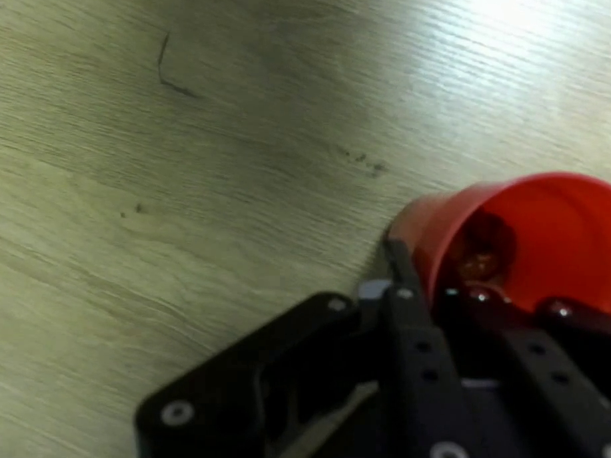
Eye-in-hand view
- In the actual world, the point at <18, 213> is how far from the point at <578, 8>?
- About 322 millimetres.
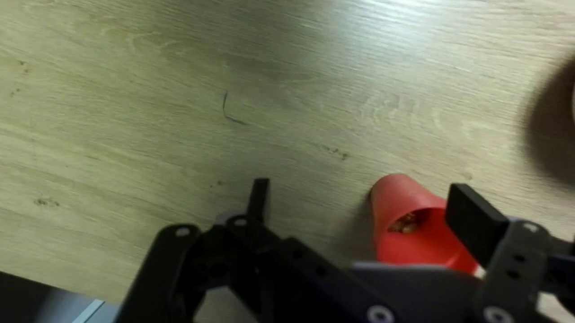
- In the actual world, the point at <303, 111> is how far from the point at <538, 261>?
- About 255 millimetres.
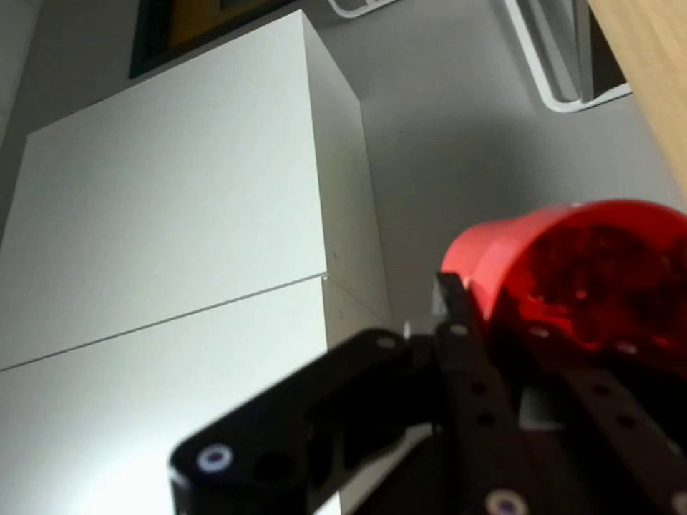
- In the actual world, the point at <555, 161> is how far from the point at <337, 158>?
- About 457 millimetres.
